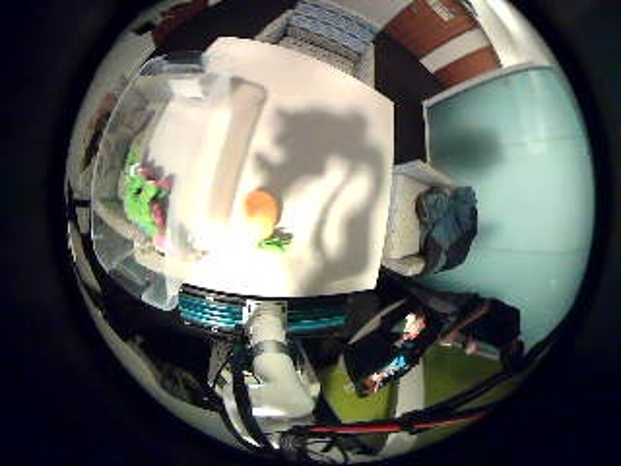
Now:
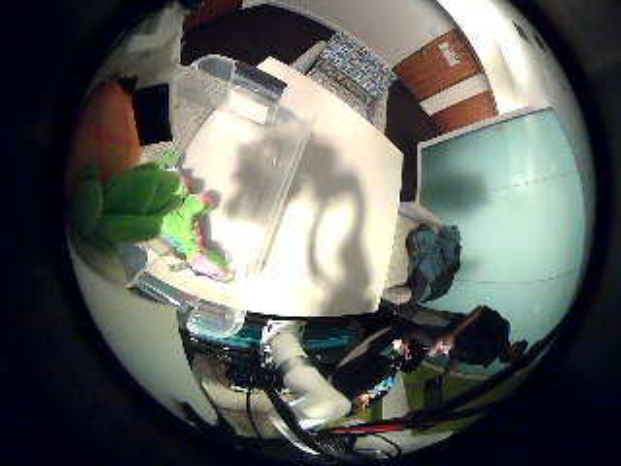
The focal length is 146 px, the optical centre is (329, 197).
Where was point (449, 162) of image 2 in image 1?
[457, 119]
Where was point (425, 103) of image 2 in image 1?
[426, 60]
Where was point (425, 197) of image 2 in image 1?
[435, 157]
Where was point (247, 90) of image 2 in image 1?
[179, 74]
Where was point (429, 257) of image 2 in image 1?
[443, 222]
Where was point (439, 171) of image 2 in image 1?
[447, 129]
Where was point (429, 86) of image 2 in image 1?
[426, 42]
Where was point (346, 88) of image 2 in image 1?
[325, 49]
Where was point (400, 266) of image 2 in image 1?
[409, 234]
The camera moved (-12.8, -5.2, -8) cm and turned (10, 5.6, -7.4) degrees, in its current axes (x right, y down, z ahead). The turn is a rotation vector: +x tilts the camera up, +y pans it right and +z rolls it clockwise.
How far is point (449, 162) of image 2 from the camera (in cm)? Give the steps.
Same point in image 1: (457, 119)
Lens distortion: too large to triangulate
Depth ≈ 200.5 cm
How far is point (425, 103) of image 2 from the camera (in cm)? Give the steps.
Same point in image 1: (426, 60)
Lens distortion: too large to triangulate
Depth ≈ 349.2 cm
